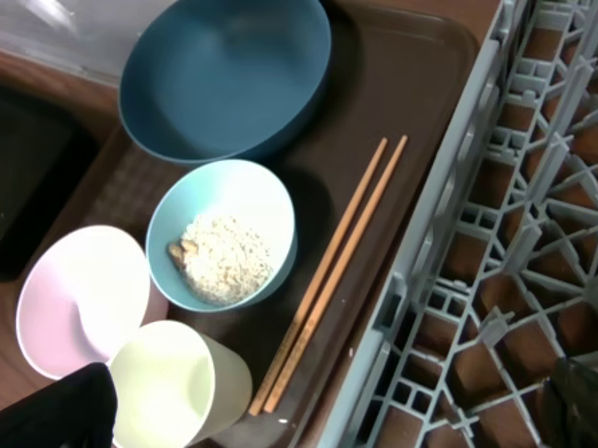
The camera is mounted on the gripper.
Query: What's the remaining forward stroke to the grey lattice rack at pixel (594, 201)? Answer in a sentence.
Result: Only counting the approach direction, the grey lattice rack at pixel (594, 201) is forward of the fingertip plane by 0.212 meters.
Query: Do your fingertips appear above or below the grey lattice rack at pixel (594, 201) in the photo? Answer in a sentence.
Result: In the photo, the fingertips are below the grey lattice rack at pixel (594, 201).
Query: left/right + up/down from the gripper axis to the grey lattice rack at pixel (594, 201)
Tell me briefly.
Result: Move 0.187 meters to the right and 0.029 meters down.
